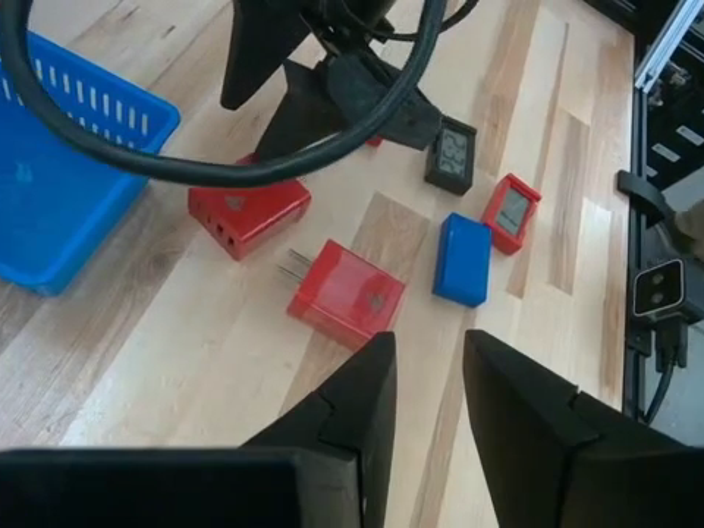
**Between the point at (x=57, y=266) and the point at (x=561, y=112), which is nearer the lens?**
the point at (x=57, y=266)

**Looking at this photo, what's the depth of the point at (x=115, y=367)? No need to be exact.**
249 mm

**Along the viewing direction, how far away is the point at (x=173, y=82)? No need to be exact.**
336 mm

**What distance is there between the point at (x=115, y=367) and the point at (x=500, y=286)? No need to be exact.**
255 mm

**Checking: how far is the point at (x=500, y=286) from my camera right now? No need to be exact.**
351 mm

**Estimate the distance from the camera to the point at (x=172, y=27). No need to be exact.**
356 mm

